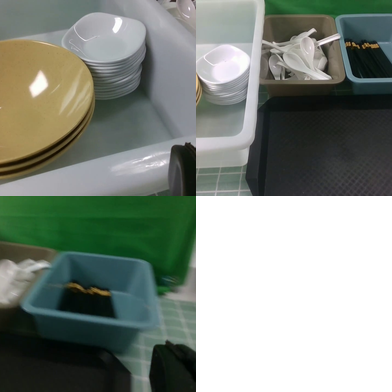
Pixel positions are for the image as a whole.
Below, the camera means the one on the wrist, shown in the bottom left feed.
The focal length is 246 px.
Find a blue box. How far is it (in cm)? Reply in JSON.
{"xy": [91, 332], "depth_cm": 40.9}
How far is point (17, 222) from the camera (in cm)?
66.3
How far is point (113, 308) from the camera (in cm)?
56.1
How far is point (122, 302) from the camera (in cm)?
60.3
